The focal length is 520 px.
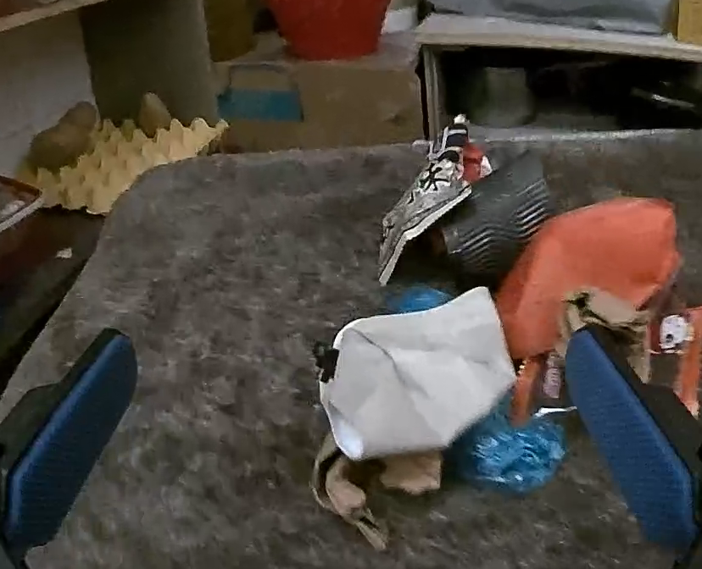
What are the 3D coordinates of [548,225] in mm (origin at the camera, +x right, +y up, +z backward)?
(102, 28, -257)

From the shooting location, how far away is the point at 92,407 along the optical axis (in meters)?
0.09

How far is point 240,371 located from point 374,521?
132 millimetres

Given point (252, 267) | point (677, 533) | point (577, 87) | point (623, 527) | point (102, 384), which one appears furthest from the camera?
point (577, 87)

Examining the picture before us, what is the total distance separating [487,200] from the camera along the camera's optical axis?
0.32 meters

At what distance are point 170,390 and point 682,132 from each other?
58.1 cm

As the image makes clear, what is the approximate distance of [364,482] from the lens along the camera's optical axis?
8.14 inches

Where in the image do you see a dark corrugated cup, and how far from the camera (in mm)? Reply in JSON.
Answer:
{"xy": [497, 216], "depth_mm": 313}

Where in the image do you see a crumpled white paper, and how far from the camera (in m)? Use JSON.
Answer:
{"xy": [416, 385], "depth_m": 0.210}

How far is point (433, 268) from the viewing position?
1.201ft

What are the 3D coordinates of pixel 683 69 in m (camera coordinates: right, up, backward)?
(0.666, 0.394, -0.819)

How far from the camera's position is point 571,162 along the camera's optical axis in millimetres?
471

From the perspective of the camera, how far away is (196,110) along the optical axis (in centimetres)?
82.8

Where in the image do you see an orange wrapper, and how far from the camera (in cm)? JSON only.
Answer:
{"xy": [594, 267], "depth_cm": 24.0}

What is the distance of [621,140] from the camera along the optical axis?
0.50 meters

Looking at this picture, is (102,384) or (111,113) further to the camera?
(111,113)

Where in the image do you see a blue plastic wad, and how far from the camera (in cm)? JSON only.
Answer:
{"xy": [509, 449], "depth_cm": 22.0}

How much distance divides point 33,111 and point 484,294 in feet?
2.67

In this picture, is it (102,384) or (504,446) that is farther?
(504,446)

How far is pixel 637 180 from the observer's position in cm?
43.4

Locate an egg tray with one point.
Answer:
(128, 165)

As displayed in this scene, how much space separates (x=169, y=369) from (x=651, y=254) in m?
0.27
